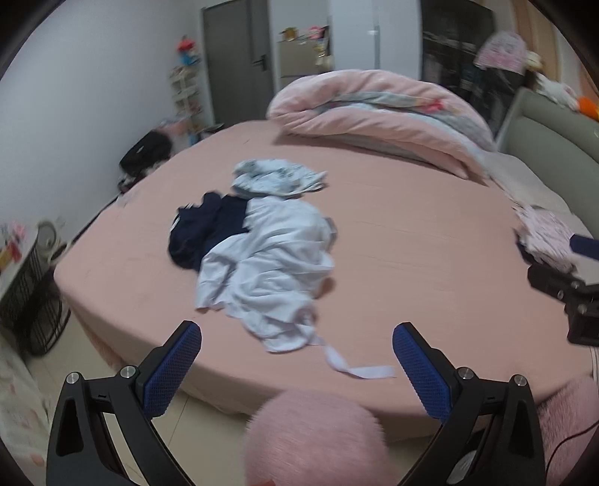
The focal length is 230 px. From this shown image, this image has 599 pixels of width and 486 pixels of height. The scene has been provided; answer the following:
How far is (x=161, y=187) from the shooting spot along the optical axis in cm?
72.3

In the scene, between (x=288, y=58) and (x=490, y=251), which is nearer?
(x=490, y=251)

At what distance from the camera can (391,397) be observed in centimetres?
24.4

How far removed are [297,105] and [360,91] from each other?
0.855 feet

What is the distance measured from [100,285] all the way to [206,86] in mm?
2922

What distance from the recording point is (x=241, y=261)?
1.187ft

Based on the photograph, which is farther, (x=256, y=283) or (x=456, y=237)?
(x=456, y=237)

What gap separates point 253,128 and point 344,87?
681 mm

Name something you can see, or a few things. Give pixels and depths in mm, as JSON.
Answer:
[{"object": "pale patterned garment", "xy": [277, 177], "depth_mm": 594}, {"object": "white strap", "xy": [374, 372], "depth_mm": 272}, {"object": "dark navy garment", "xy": [202, 232], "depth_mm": 459}, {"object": "rolled pink duvet", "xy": [381, 111], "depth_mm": 705}, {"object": "crumpled white garment", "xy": [270, 269], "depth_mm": 341}]

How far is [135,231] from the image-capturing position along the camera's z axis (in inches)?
20.87

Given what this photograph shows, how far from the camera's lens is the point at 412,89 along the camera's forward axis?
24.35 inches

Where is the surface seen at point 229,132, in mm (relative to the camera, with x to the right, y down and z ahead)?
(-399, -733, 1202)

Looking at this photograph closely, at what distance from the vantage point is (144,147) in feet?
5.636

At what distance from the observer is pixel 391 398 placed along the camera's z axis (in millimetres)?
243

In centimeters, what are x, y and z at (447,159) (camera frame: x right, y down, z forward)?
(58.2, -36.8, 69.0)

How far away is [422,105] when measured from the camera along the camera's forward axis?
2.102ft

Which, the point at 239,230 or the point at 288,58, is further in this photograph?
the point at 288,58

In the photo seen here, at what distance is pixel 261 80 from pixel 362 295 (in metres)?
2.745
